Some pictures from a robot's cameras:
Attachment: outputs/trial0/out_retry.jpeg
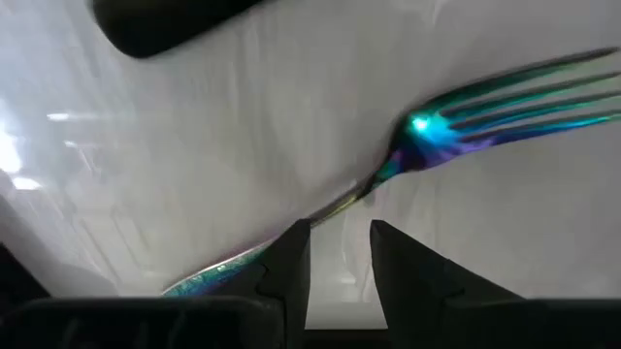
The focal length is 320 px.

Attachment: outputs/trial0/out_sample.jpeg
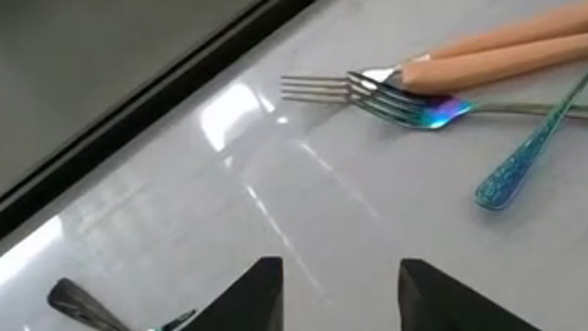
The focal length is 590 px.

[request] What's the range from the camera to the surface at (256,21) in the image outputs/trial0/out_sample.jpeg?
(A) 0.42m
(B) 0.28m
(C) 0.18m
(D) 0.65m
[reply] A
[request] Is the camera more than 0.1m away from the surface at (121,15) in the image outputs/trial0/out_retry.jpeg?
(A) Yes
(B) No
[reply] B
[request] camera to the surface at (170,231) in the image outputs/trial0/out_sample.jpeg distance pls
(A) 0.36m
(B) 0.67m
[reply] A
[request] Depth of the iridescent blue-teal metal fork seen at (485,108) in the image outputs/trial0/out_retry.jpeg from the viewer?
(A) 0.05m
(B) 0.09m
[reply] B
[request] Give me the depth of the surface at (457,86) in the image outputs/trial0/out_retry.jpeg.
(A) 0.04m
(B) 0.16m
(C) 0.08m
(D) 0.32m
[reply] C
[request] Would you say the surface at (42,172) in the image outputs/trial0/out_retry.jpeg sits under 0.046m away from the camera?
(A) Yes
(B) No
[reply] B
